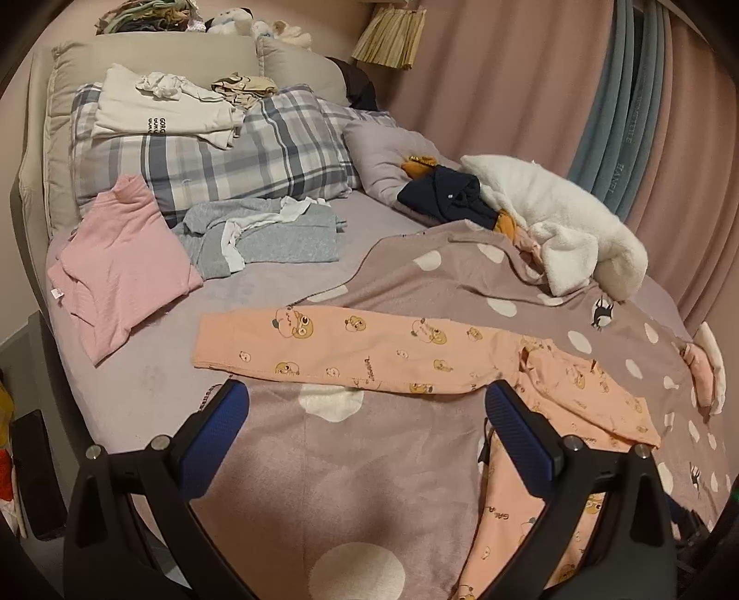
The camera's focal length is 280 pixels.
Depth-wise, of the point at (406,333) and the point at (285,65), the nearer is the point at (406,333).
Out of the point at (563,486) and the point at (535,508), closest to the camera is the point at (563,486).
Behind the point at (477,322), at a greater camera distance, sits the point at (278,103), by 10 centimetres.
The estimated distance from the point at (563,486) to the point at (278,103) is 70 centimetres.
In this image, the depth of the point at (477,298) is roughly 45 centimetres.
